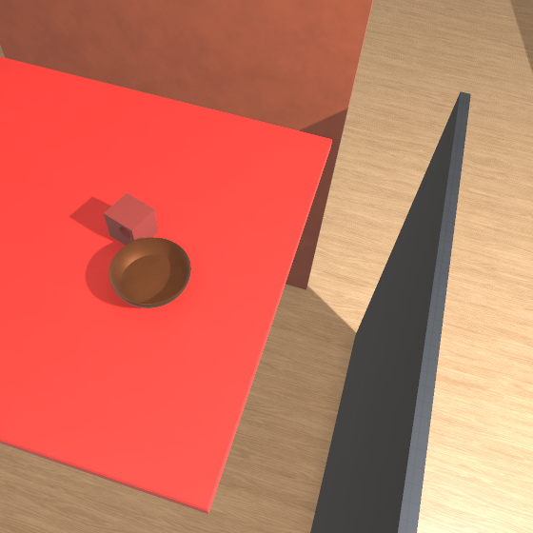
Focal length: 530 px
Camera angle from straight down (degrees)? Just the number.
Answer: 34
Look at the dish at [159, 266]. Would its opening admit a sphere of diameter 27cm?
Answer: No.
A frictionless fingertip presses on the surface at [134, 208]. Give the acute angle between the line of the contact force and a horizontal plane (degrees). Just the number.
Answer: 90
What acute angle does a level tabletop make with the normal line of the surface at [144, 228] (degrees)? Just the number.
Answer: 0
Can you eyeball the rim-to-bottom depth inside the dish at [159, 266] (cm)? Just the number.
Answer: 3
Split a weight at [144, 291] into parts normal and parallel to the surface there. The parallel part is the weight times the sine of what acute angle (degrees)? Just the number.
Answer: 0
